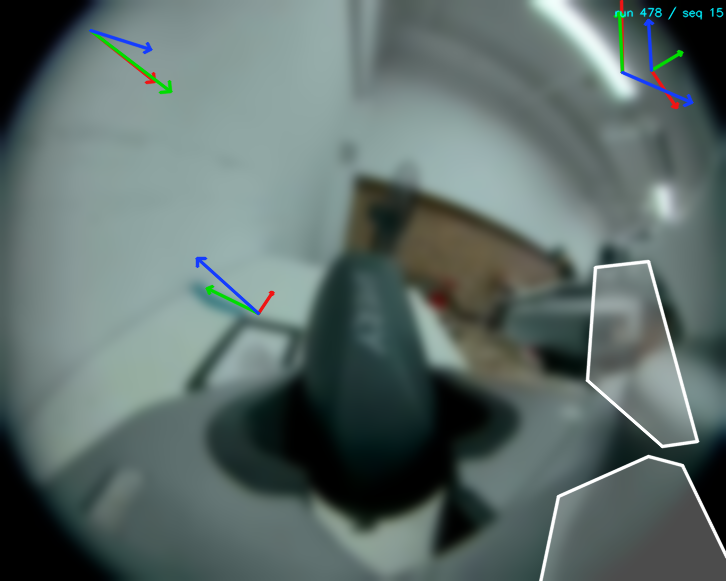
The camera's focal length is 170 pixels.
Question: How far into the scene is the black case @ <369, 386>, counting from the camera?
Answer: 7.0 centimeters

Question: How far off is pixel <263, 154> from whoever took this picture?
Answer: 38.8 centimeters

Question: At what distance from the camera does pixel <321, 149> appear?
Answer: 81.8 centimeters

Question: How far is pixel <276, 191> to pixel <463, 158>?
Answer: 183.0 centimeters

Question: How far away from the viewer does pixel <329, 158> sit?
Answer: 101.7 centimeters

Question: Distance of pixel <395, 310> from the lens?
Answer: 10.0 centimeters

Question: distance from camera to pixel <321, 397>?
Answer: 7.2 centimeters

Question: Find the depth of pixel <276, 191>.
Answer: 53.3 centimeters

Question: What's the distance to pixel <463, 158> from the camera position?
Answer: 134.4 centimeters

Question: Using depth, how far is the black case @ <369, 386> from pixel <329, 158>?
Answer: 136.4 centimeters

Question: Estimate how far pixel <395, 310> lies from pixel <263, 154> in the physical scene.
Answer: 58.8 centimeters

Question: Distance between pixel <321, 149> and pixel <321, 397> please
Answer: 115.9 centimeters

